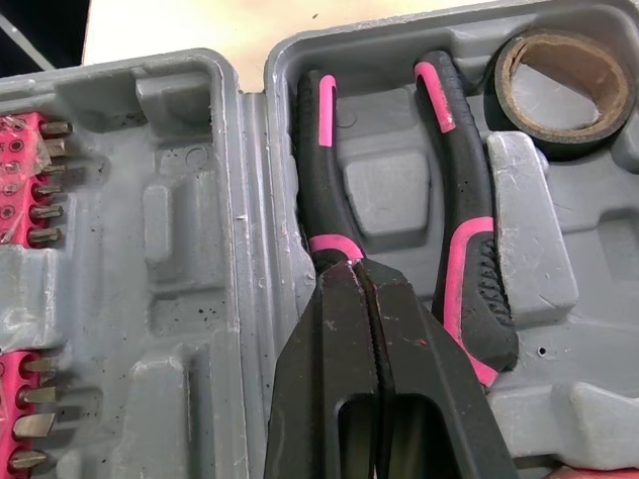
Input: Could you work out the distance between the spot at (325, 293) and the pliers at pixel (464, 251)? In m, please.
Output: 0.047 m
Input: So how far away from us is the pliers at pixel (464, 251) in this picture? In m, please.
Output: 0.105 m
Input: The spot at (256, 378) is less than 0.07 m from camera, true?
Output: No
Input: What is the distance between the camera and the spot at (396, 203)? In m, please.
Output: 0.119 m
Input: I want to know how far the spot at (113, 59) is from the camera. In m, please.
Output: 0.154 m
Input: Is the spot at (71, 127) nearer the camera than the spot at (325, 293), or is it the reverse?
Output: The spot at (325, 293)
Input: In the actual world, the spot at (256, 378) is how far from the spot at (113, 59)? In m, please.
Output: 0.135 m
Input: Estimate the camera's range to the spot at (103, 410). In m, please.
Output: 0.112 m
